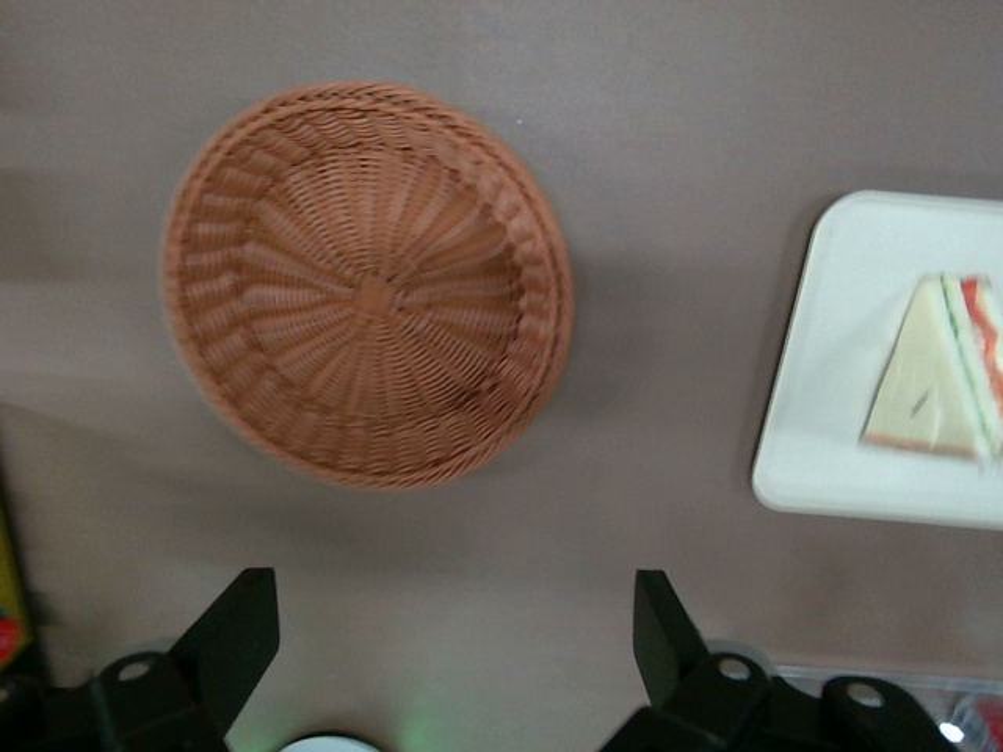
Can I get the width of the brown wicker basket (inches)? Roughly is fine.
Approximately 11 inches.
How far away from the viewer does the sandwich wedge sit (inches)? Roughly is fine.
Approximately 20 inches.
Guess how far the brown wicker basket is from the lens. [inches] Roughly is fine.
Approximately 19 inches.
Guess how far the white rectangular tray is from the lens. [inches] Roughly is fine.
Approximately 18 inches.
